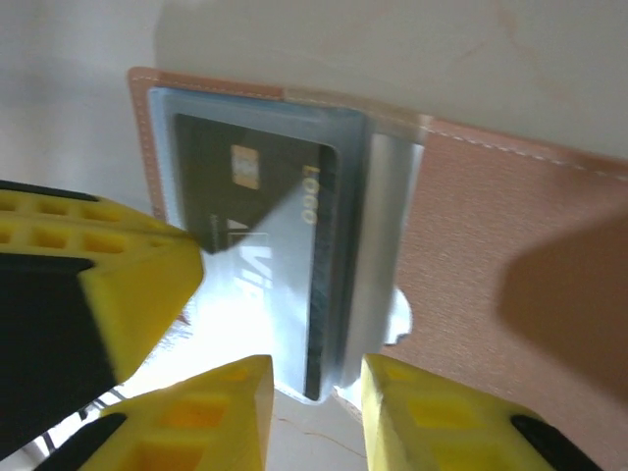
Is point [186, 226] more than 6.4 centimetres from where the picture was taken? Answer yes or no.

Yes

Is point [487, 16] more than 4 centimetres from where the picture was taken? Answer yes or no.

Yes

Is point [293, 165] more than 4.4 centimetres from where the picture was taken? Answer yes or no.

Yes

Is point [494, 43] more than 13 centimetres from where the picture was taken? Answer yes or no.

No

Is point [308, 261] more than 5 centimetres from where the picture was taken? Answer yes or no.

Yes

